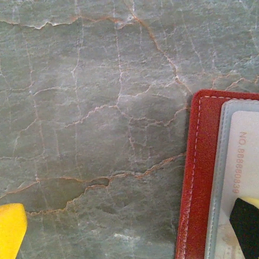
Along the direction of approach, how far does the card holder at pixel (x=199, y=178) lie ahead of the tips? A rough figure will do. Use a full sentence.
Along the gripper's pointing direction, the card holder at pixel (x=199, y=178) lies ahead of the fingertips by 1 cm.
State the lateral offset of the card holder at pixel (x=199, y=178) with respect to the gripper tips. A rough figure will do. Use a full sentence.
Lining my fingers up with the card holder at pixel (x=199, y=178) takes a sideways move of 3 cm to the right.
